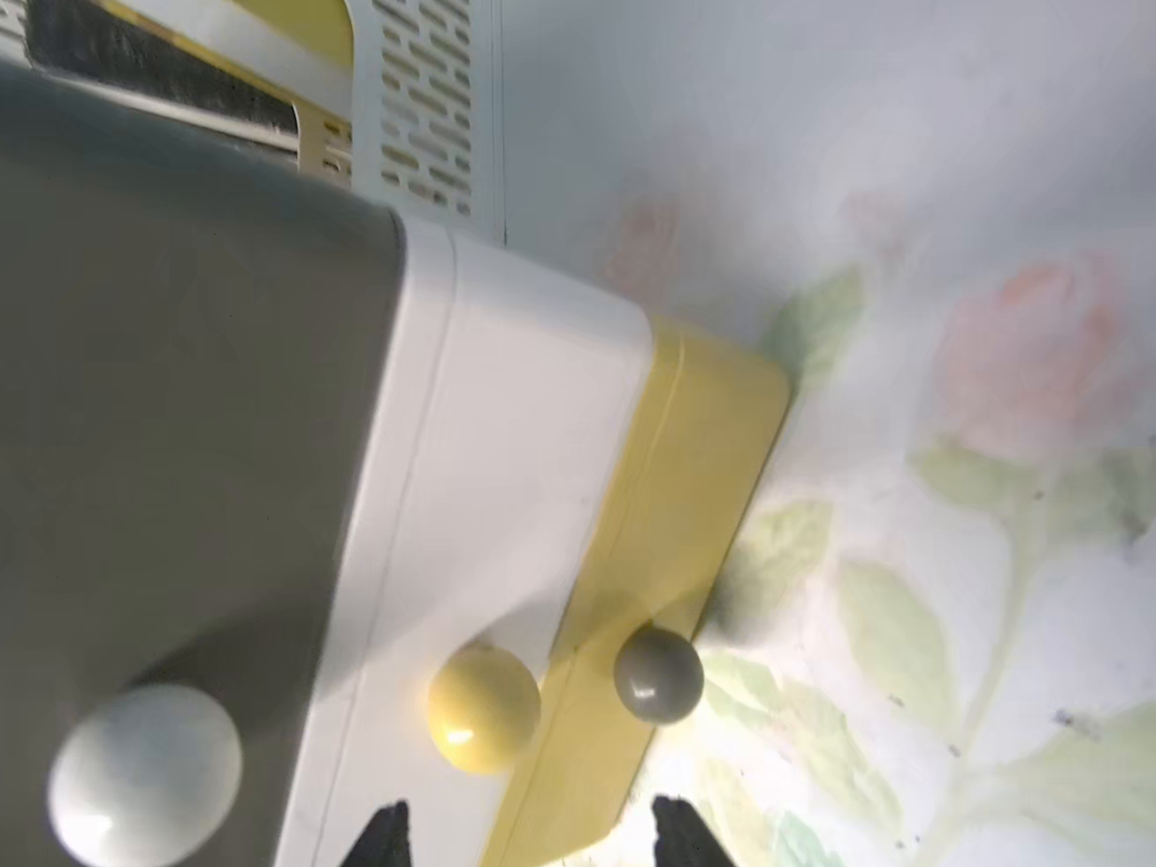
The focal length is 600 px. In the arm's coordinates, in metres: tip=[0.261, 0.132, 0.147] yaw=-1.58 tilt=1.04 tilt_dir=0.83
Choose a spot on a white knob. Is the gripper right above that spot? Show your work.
White knob: at (144, 777)
Where the gripper would land: (878, 719)
Error right in the image ~ -0.043 m
Error up in the image ~ 0.006 m (measured in the arm's xy plane; from this camera angle, the point appears below the landing spot)
Image right, in the arm's axes = (cos(yaw), sin(yaw)) = (cos(-1.58), sin(-1.58)) = (-0.009, -1.000)
Image up, in the arm's axes = (-sin(yaw), cos(yaw)) = (1.000, -0.009)
Move = error right * image right + error up * image up = -0.043 * (-0.009, -1.000) + 0.006 * (1.000, -0.009) = (0.006, 0.043) m
Goal = tip + move = (0.261, 0.132) + (0.006, 0.043) = (0.267, 0.175) m
Distance to move = sqrt(0.006**2 + 0.043**2) = 0.043 m
Lined up (within 0.02 m)? 0.043 >= 0.02, so no
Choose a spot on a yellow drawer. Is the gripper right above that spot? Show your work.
Yellow drawer: at (689, 488)
Where the gripper would land: (878, 719)
Error right in the image ~ -0.033 m
Error up in the image ~ 0.064 m
Image right, in the arm's axes = (cos(yaw), sin(yaw)) = (cos(-1.58), sin(-1.58)) = (-0.009, -1.000)
Image up, in the arm's axes = (-sin(yaw), cos(yaw)) = (1.000, -0.009)
Move = error right * image right + error up * image up = -0.033 * (-0.009, -1.000) + 0.064 * (1.000, -0.009) = (0.064, 0.032) m
Goal = tip + move = (0.261, 0.132) + (0.064, 0.032) = (0.325, 0.164) m
Distance to move = sqrt(0.064**2 + 0.032**2) = 0.072 m
Lined up (within 0.02 m)? 0.072 >= 0.02, so no
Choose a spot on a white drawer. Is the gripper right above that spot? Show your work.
White drawer: at (487, 396)
Where the gripper would land: (878, 719)
Error right in the image ~ -0.026 m
Error up in the image ~ 0.074 m
Image right, in the arm's axes = (cos(yaw), sin(yaw)) = (cos(-1.58), sin(-1.58)) = (-0.009, -1.000)
Image up, in the arm's axes = (-sin(yaw), cos(yaw)) = (1.000, -0.009)
Move = error right * image right + error up * image up = -0.026 * (-0.009, -1.000) + 0.074 * (1.000, -0.009) = (0.074, 0.025) m
Goal = tip + move = (0.261, 0.132) + (0.074, 0.025) = (0.335, 0.157) m
Distance to move = sqrt(0.074**2 + 0.025**2) = 0.078 m
Lined up (within 0.02 m)? 0.078 >= 0.02, so no
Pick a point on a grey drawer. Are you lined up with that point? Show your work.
Grey drawer: at (118, 442)
Where the gripper would land: (878, 719)
Error right in the image ~ -0.035 m
Error up in the image ~ 0.057 m
Image right, in the arm's axes = (cos(yaw), sin(yaw)) = (cos(-1.58), sin(-1.58)) = (-0.009, -1.000)
Image up, in the arm's axes = (-sin(yaw), cos(yaw)) = (1.000, -0.009)
Move = error right * image right + error up * image up = -0.035 * (-0.009, -1.000) + 0.057 * (1.000, -0.009) = (0.057, 0.034) m
Goal = tip + move = (0.261, 0.132) + (0.057, 0.034) = (0.318, 0.166) m
Distance to move = sqrt(0.057**2 + 0.034**2) = 0.066 m
Lined up (within 0.02 m)? 0.066 >= 0.02, so no
